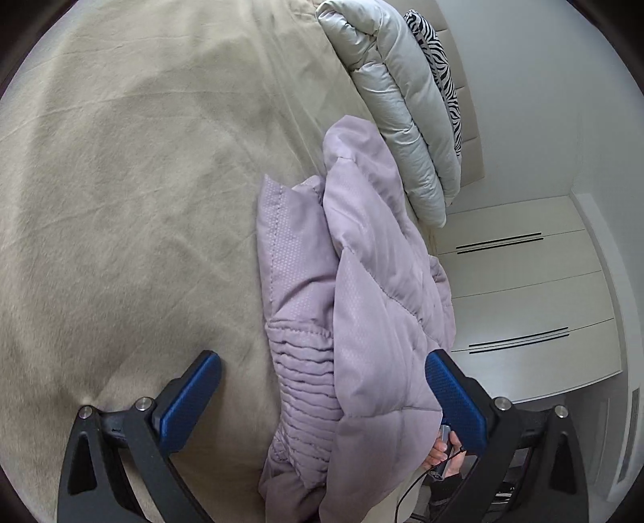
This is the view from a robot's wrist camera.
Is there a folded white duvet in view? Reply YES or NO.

YES

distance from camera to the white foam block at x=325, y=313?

no white foam block in view

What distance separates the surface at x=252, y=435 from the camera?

11.1 cm

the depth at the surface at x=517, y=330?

146.6 cm

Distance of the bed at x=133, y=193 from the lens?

6.9 cm

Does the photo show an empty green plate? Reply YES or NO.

NO

